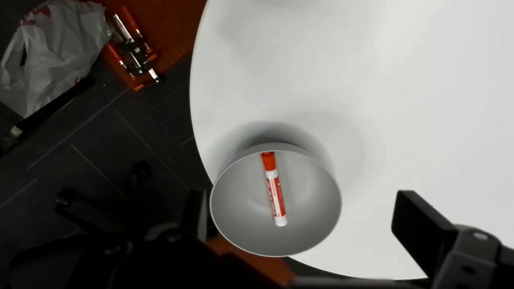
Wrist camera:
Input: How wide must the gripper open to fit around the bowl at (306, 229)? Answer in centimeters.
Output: approx. 16.6cm
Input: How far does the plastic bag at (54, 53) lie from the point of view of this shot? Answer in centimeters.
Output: approx. 91.7cm
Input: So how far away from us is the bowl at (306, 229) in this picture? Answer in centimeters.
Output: approx. 50.7cm
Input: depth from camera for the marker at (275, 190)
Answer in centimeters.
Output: approx. 50.1cm
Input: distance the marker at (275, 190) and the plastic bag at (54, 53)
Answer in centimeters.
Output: approx. 75.0cm
